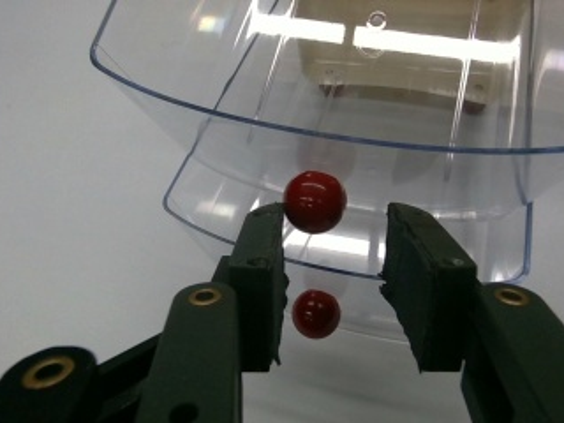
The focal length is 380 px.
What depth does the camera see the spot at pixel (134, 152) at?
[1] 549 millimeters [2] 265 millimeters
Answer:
2
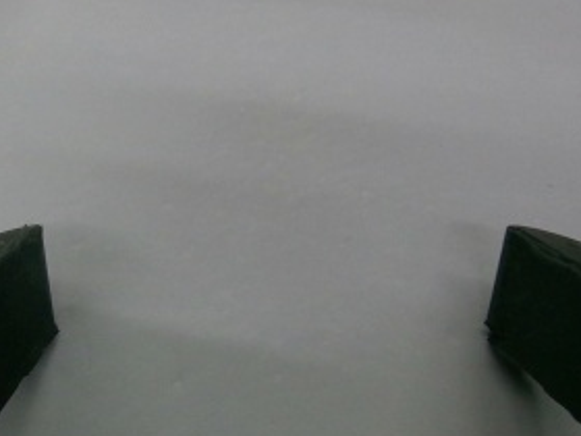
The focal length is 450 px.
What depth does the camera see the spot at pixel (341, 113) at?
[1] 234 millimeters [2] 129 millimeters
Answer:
2
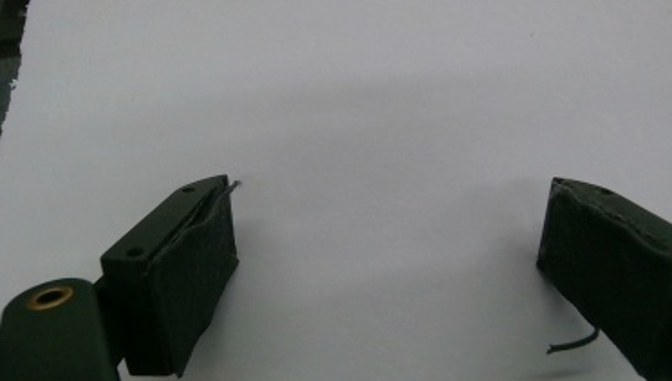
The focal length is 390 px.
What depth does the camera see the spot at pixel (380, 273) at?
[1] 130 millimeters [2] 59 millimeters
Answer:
1
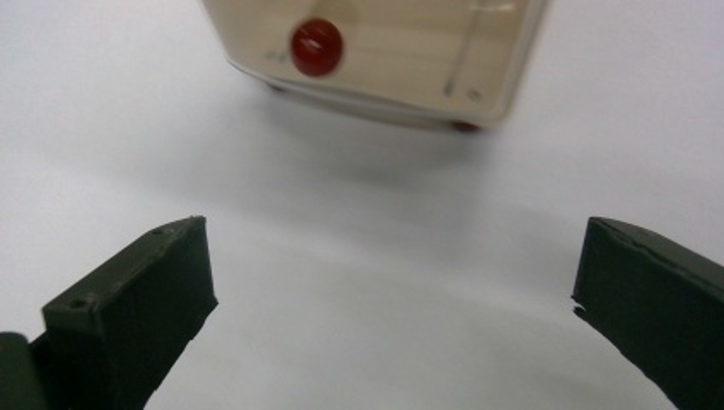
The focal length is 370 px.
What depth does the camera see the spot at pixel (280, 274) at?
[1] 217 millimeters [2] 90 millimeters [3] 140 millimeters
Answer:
3
